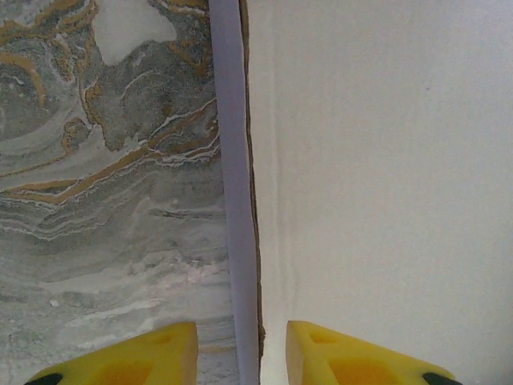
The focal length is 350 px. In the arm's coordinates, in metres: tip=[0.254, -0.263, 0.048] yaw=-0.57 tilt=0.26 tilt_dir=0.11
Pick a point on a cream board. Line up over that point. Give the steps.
Cream board: at (381, 100)
Going straight down, the gripper lands at: (222, 283)
Error right in the image: about 0.055 m
Error up in the image: about 0.063 m
Image right, in the arm's axes = (cos(yaw), sin(yaw)) = (cos(-0.57), sin(-0.57)) = (0.842, -0.540)
Image up, in the arm's axes = (-sin(yaw), cos(yaw)) = (0.540, 0.842)
Move = error right * image right + error up * image up = 0.055 * (0.842, -0.540) + 0.063 * (0.540, 0.842) = (0.080, 0.023) m
Goal = tip + move = (0.254, -0.263) + (0.080, 0.023) = (0.334, -0.240) m
Distance to move = sqrt(0.080^2 + 0.023^2) = 0.083 m
Lined up already (within 0.02 m)? 0.083 >= 0.02, so no
